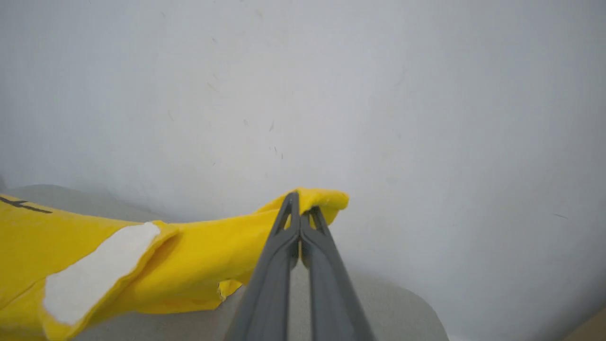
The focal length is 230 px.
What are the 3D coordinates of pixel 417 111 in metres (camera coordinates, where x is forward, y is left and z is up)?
(0.469, -0.237, 0.118)

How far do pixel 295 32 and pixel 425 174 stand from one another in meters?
0.41

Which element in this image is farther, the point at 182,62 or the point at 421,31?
the point at 182,62

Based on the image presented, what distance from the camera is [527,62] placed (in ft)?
1.30

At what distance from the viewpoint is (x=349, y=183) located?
0.57 meters

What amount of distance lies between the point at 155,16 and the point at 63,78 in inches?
14.33

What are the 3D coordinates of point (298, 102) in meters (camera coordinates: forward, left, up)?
(0.513, 0.006, 0.149)

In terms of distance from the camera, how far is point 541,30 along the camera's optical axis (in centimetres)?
37.3

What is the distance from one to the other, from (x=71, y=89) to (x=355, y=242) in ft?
2.94

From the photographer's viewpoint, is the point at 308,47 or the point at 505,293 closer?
the point at 308,47

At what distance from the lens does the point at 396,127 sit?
490 millimetres

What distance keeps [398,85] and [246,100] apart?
326mm

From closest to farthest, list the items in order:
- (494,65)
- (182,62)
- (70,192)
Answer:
(494,65) → (182,62) → (70,192)

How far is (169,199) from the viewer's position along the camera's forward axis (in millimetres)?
716

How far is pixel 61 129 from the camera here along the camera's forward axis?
2.271ft

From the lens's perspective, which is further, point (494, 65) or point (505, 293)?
point (505, 293)

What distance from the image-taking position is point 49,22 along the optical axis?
0.55 meters

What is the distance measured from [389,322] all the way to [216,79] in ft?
2.06

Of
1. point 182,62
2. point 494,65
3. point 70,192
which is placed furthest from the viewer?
point 70,192

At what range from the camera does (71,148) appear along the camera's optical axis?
71.6 centimetres

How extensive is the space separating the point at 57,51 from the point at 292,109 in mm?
656

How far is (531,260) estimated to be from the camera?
0.55m

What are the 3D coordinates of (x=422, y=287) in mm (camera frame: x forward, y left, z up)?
(653, -344, -334)
